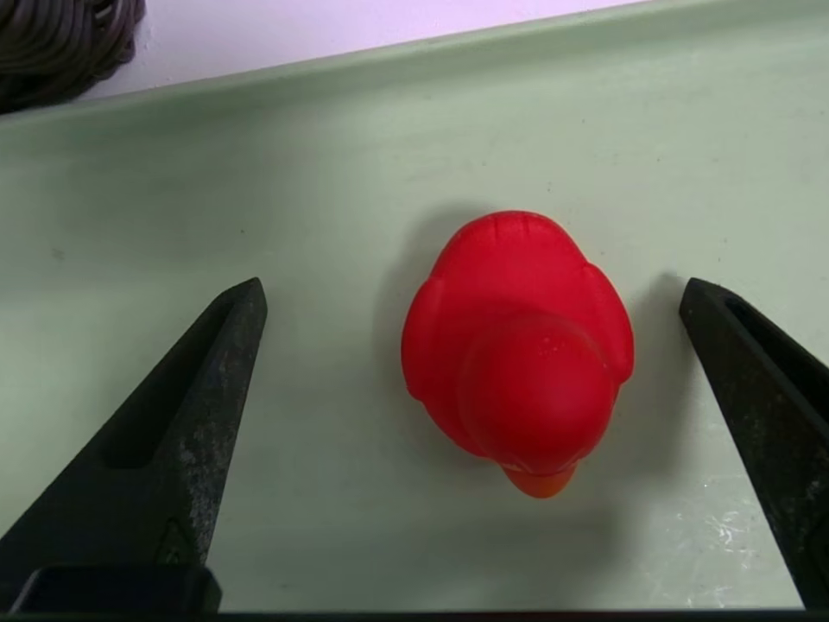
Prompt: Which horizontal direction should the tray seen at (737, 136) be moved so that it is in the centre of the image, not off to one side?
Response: Left.

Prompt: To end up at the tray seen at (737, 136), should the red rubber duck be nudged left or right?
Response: Right.

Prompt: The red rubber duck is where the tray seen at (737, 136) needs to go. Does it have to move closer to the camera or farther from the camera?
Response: Closer.

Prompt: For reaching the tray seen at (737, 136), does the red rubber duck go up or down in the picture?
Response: Up.

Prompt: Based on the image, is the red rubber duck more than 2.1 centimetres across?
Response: Yep.

